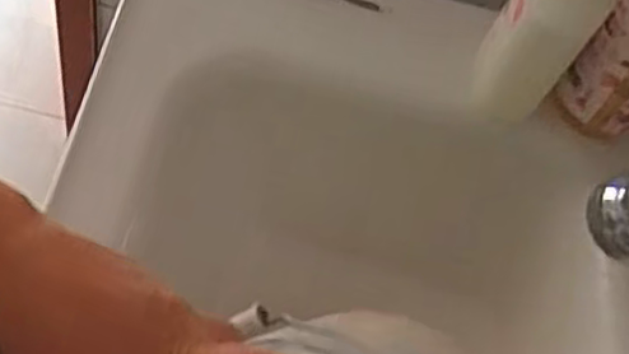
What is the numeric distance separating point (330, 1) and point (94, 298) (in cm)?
43.0

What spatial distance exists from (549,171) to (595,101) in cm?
6.2

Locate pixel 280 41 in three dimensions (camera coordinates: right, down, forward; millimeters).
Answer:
(-29, -114, 710)

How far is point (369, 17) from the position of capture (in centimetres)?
71.0

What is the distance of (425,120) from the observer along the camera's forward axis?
69.9 cm

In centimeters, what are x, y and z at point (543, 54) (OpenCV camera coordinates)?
(16.4, -9.1, 64.5)

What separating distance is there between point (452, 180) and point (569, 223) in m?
0.09

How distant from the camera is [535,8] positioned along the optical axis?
25.06 inches

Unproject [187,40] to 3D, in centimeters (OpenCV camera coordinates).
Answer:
(-10.7, -11.5, 70.3)

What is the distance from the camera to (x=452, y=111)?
694 millimetres

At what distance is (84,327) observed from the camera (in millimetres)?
337

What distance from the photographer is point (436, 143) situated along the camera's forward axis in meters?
0.70

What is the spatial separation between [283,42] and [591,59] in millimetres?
235

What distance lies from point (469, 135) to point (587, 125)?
86 millimetres

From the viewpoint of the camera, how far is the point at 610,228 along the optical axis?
19.26 inches

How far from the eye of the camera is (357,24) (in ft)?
2.33

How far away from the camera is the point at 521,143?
68.3 centimetres

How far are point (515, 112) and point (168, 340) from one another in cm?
40.7
